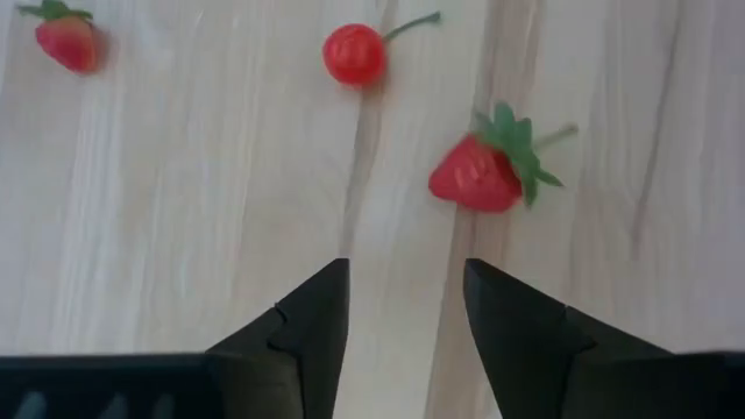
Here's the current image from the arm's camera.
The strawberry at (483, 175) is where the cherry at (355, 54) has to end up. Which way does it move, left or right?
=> right
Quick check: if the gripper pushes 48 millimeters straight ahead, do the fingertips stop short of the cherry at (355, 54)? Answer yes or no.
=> Yes.
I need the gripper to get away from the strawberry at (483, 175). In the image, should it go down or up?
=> down
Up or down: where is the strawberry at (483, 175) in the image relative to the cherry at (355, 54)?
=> down
